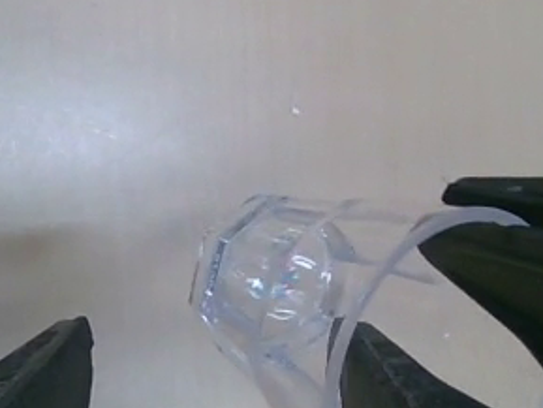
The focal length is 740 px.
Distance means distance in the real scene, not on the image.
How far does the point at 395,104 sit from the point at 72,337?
239 mm

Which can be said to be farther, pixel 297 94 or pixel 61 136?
pixel 297 94

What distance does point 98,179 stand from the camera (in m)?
0.25

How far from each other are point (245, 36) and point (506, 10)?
0.17m

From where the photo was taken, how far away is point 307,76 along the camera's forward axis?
0.31m

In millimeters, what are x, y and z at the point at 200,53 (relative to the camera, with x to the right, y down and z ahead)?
(-27, -55, 275)

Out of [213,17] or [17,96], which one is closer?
[17,96]

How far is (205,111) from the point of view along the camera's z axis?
27.7cm

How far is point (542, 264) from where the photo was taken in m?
0.14

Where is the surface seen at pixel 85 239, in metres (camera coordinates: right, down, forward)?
(-0.063, 0.012, 0.246)

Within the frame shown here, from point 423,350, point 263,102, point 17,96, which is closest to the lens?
point 17,96

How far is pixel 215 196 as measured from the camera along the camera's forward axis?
0.916 feet

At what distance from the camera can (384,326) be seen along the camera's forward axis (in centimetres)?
33.8

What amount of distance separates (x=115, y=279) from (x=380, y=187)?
137 mm

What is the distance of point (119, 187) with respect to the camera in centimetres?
25.4

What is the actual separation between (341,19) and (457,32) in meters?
0.08

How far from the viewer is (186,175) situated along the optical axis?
271mm

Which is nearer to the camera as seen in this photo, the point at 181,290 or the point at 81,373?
the point at 81,373

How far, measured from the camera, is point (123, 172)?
0.26 metres

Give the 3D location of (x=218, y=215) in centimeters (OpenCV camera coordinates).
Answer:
(-2.0, 0.5, 28.0)

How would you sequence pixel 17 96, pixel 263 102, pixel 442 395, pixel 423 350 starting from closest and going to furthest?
pixel 442 395, pixel 17 96, pixel 263 102, pixel 423 350

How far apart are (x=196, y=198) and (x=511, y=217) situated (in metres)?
0.15

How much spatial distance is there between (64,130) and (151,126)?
3.3 cm
